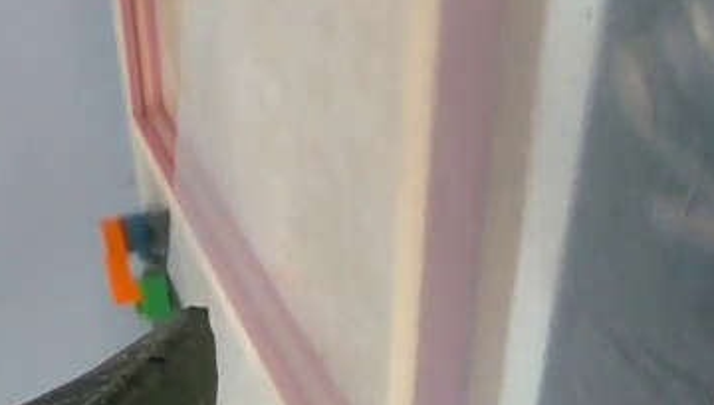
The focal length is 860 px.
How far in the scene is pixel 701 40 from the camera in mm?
133

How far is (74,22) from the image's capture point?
0.794m

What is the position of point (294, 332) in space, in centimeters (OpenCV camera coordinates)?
(-2.8, 6.0, 39.8)

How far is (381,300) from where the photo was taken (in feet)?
0.955

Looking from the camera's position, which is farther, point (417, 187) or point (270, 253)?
point (270, 253)

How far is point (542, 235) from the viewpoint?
18.5 cm

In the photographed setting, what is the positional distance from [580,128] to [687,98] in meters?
0.031

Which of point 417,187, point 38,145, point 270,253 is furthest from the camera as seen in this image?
point 38,145

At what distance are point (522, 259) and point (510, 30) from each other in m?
0.052

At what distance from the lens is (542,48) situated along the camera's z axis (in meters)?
0.173

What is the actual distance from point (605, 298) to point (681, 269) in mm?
24

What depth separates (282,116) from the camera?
0.357 metres

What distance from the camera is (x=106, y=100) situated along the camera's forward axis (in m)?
0.821

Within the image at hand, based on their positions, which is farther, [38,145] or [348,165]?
[38,145]

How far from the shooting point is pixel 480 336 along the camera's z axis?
219mm

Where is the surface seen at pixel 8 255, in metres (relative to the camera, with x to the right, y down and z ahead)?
(-0.323, 0.049, 0.824)

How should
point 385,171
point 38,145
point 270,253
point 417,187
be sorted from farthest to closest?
1. point 38,145
2. point 270,253
3. point 385,171
4. point 417,187

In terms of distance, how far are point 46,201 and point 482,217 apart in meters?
0.695

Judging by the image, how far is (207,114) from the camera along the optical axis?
48.5 centimetres

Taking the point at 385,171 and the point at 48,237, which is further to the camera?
the point at 48,237

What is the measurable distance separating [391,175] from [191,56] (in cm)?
26.4

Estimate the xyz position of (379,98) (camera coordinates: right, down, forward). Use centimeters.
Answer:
(0.8, -3.2, 26.3)

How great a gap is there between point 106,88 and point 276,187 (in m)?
0.488
